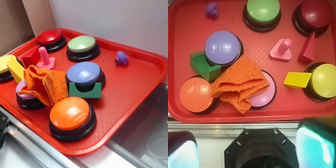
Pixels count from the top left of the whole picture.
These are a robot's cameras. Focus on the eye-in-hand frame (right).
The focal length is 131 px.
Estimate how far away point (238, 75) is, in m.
0.23
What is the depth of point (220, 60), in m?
0.27
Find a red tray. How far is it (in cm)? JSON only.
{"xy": [175, 46], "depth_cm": 30.5}
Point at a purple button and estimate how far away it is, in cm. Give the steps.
Position in the image: (222, 46)
Edges: (204, 48), (240, 48)
Size in pixels = 240 - 204 = 36 px
True size ~ 7.5 cm
Depth = focal length * true size / size in pixels = 131 * 7.5 / 36 = 27.3 cm
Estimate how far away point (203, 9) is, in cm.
31.0
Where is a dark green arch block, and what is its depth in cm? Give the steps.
Position in the image: (203, 66)
Edges: (191, 54), (217, 77)
Size in pixels = sqrt((217 - 191)**2 + (77 - 54)**2) = 35 px
True size ~ 7.0 cm
Depth = focal length * true size / size in pixels = 131 * 7.0 / 35 = 26.2 cm
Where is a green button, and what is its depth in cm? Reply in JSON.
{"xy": [263, 9], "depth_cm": 27.3}
